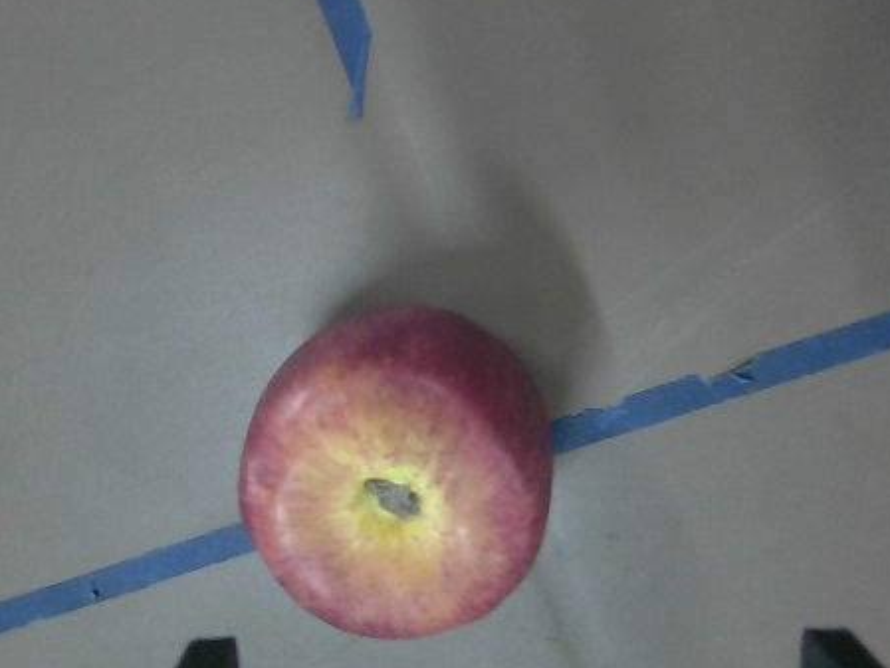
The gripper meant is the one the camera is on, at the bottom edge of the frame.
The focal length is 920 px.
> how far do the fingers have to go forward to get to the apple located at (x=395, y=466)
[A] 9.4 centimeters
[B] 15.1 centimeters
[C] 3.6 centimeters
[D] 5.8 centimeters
C
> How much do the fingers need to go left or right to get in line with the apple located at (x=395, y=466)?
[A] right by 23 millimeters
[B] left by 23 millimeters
B
